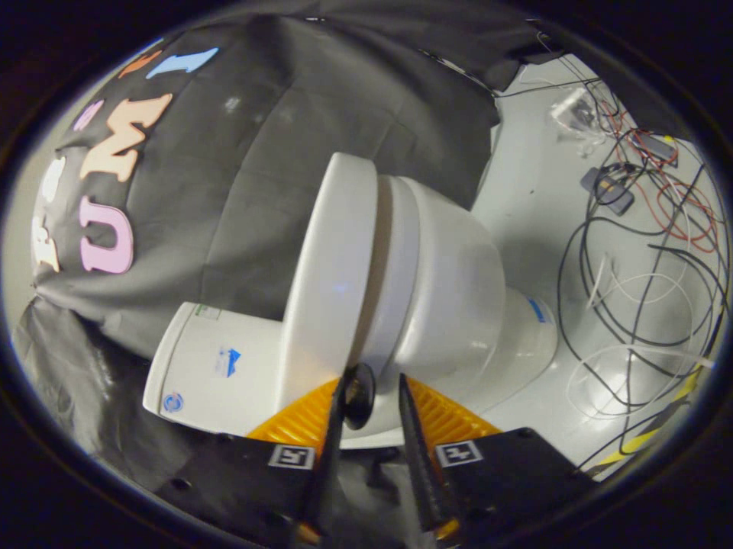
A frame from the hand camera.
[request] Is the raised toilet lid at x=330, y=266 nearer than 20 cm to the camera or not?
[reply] Yes
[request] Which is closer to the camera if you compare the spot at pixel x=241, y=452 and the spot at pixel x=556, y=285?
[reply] spot at pixel x=241, y=452
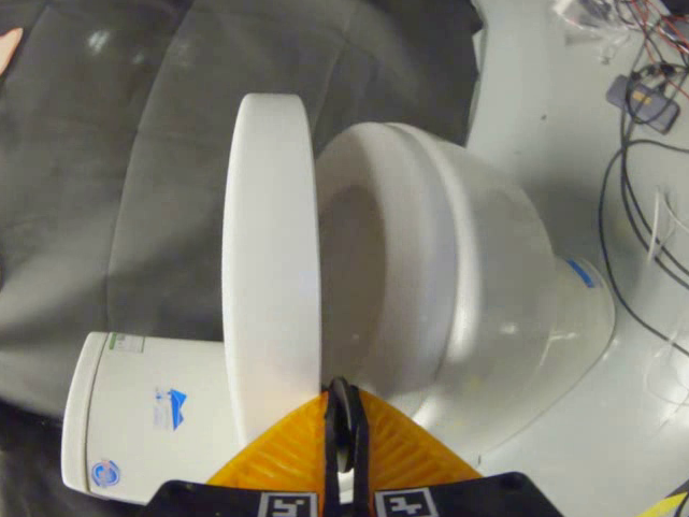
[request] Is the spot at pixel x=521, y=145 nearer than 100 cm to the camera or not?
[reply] Yes
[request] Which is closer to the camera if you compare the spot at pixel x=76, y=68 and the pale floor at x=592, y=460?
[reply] pale floor at x=592, y=460
